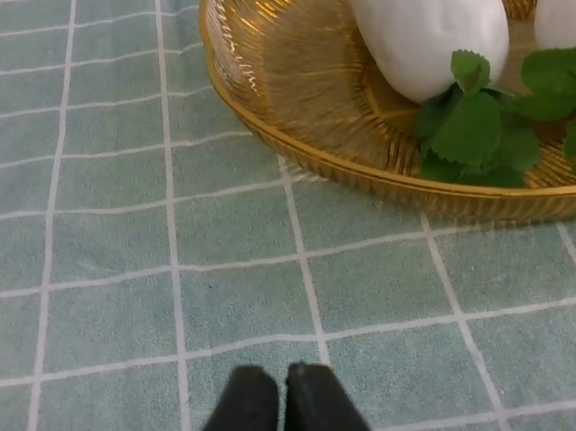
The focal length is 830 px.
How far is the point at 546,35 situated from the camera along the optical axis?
1.111 ft

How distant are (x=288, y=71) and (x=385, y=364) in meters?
0.175

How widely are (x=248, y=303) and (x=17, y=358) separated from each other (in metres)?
0.080

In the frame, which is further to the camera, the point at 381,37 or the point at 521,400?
the point at 381,37

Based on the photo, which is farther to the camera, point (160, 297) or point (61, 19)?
point (61, 19)

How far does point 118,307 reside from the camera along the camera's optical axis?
0.291 m

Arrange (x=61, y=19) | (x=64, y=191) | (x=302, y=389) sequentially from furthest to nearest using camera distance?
(x=61, y=19)
(x=64, y=191)
(x=302, y=389)

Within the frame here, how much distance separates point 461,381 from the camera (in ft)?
0.856

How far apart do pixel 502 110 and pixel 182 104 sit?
0.487 feet

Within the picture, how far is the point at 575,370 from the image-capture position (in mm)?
262

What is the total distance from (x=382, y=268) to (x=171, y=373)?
85mm

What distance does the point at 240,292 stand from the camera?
0.293m

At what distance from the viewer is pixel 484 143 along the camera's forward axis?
29.8cm

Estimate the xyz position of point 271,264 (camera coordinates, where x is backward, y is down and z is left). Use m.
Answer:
(-0.303, 0.018, 0.006)

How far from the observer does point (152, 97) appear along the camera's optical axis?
39.0cm

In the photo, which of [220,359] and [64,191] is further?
[64,191]

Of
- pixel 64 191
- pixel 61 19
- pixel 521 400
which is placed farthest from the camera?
pixel 61 19

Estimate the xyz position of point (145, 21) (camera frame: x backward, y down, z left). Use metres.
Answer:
(-0.442, -0.104, 0.076)

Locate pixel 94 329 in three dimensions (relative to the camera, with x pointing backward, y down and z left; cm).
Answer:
(-28.4, 4.0, 6.7)

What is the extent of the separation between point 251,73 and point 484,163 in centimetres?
12.7

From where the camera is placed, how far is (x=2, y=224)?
1.073 feet

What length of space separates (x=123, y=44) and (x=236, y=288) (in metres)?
0.187

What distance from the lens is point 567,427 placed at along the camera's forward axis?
248mm
